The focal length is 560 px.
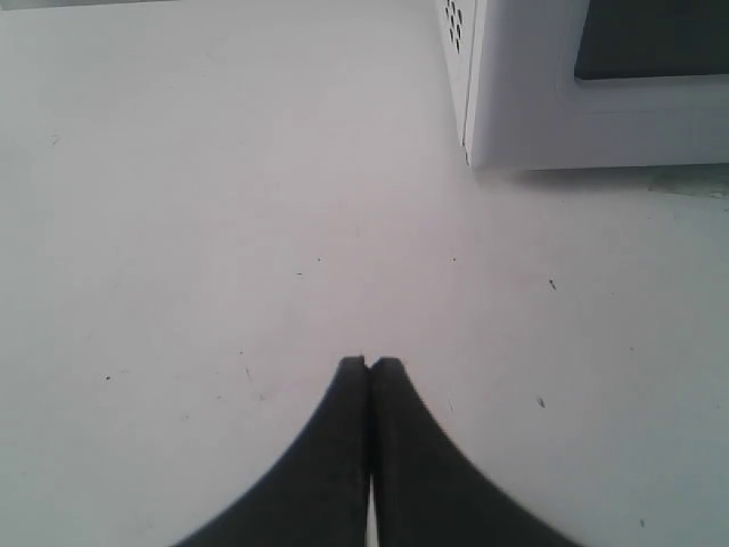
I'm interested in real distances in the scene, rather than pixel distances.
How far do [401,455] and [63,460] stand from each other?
22.9 centimetres

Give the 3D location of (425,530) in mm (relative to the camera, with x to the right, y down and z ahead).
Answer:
(7, 31, 61)

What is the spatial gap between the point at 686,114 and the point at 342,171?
0.712ft

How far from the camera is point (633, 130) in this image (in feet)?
1.096

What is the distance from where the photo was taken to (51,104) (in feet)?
1.662

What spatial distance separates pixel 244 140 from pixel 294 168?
0.196 feet

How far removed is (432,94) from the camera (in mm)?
480

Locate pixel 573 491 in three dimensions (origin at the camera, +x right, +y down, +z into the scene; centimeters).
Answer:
(8.5, 9.8, 22.9)

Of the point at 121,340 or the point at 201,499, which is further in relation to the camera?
the point at 121,340

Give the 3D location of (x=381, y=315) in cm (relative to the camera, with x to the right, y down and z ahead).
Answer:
(1.0, 3.6, 30.4)

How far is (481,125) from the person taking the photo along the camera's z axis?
33.2cm

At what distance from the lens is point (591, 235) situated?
0.342 metres

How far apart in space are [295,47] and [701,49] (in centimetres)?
37.7

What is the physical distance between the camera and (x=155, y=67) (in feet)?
1.806

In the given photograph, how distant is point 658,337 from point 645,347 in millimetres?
10

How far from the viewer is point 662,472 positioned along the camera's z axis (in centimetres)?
23.3

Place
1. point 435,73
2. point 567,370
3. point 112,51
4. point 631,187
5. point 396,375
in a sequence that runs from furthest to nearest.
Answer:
point 112,51 > point 435,73 > point 631,187 > point 567,370 > point 396,375

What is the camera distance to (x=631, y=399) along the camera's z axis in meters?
0.259

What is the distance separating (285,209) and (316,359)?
12.7 centimetres

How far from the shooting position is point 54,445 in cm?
25.6

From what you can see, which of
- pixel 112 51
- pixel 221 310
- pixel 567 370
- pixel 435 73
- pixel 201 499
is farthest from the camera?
pixel 112 51

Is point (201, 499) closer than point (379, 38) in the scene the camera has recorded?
Yes

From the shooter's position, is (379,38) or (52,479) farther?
(379,38)
